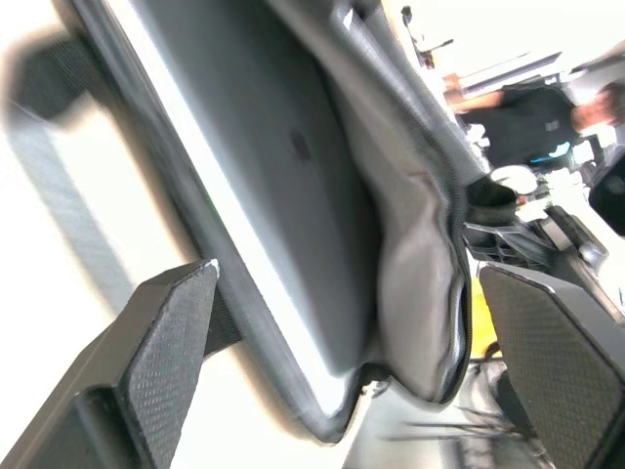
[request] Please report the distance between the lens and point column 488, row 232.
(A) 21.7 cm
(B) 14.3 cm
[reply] (A)
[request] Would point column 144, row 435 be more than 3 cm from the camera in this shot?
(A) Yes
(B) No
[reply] (A)
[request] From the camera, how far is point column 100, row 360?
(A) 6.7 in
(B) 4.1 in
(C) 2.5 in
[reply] (C)
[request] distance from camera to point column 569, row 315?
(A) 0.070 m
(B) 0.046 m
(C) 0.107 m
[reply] (A)
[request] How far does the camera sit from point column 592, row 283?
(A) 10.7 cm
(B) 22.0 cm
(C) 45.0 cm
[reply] (B)
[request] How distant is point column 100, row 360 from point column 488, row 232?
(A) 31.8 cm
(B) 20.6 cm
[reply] (B)
